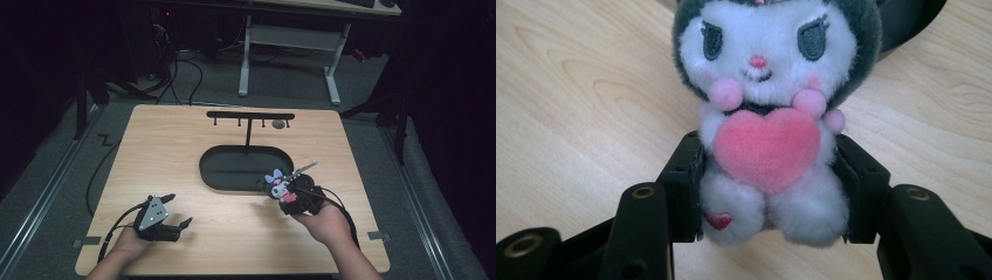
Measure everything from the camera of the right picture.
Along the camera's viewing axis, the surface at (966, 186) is 0.180 m out.
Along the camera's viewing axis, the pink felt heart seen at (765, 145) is 0.062 m out.
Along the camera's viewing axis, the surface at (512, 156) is 0.182 m out.
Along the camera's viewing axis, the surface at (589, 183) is 0.180 m out.
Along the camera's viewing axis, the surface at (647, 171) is 0.181 m out.
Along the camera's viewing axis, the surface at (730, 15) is 0.069 m out.
